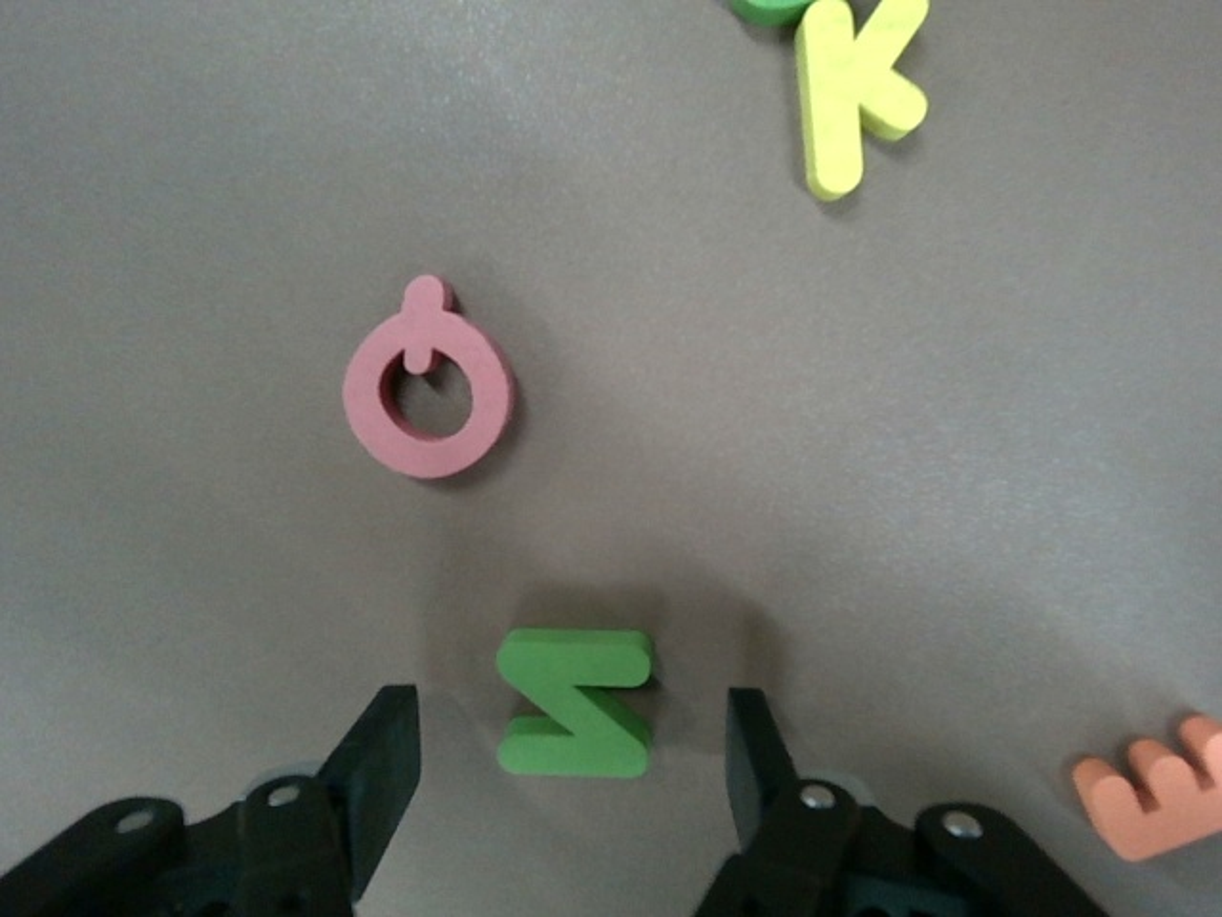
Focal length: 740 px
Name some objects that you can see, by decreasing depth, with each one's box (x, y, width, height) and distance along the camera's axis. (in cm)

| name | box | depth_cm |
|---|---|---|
| green foam letter | [496, 629, 157, 149] | 15.3 |
| pink foam letter | [1073, 714, 149, 148] | 15.0 |
| pink foam letter | [344, 275, 170, 205] | 14.1 |
| yellow foam letter | [796, 0, 132, 201] | 13.0 |

